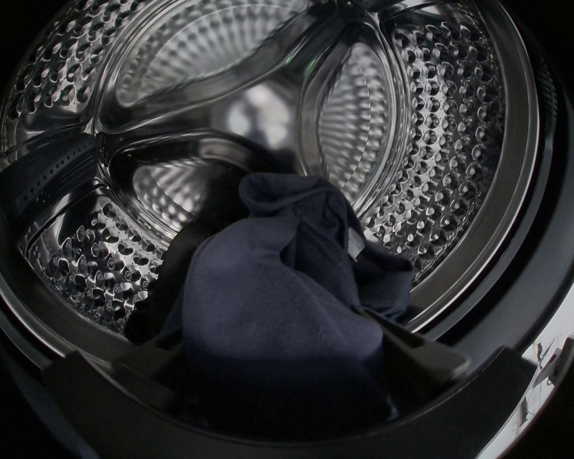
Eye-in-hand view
the depth at the point at (256, 145)?
Answer: 169 millimetres
Guess how far the point at (299, 160) is from the lens.
Answer: 191 millimetres
What is the depth value of the point at (261, 134)?
Answer: 162 millimetres
